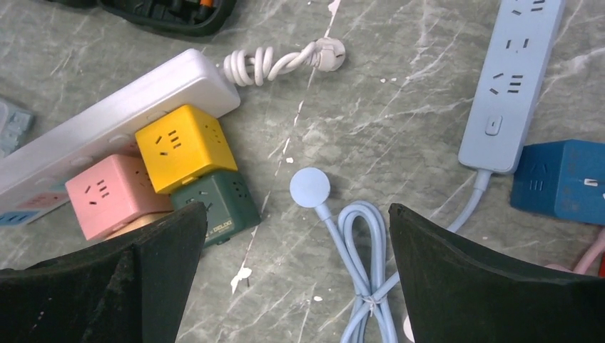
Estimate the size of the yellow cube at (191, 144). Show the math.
Real size ≈ 7.6 cm
Opposite edges: (144, 162), (223, 133)
Size in pixels = sqrt((223 - 144)^2 + (162 - 133)^2) = 84 px
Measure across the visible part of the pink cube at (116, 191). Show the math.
Real size ≈ 6.1 cm
Opposite edges: (103, 159), (128, 222)
Size in pixels = sqrt((128 - 103)^2 + (222 - 159)^2) = 68 px
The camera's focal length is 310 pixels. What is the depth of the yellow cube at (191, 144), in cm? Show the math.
Distance from the camera = focal length * real size / size in pixels = 310 * 7.6 / 84 = 28.0 cm
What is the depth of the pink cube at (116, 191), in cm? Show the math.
Distance from the camera = focal length * real size / size in pixels = 310 * 6.1 / 68 = 27.8 cm
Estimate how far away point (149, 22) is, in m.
0.310
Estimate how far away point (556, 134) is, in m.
0.285
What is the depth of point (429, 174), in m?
0.299
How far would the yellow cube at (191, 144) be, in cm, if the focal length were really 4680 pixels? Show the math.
Distance from the camera = focal length * real size / size in pixels = 4680 * 7.6 / 84 = 423.4 cm
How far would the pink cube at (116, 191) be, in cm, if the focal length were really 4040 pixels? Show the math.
Distance from the camera = focal length * real size / size in pixels = 4040 * 6.1 / 68 = 362.4 cm
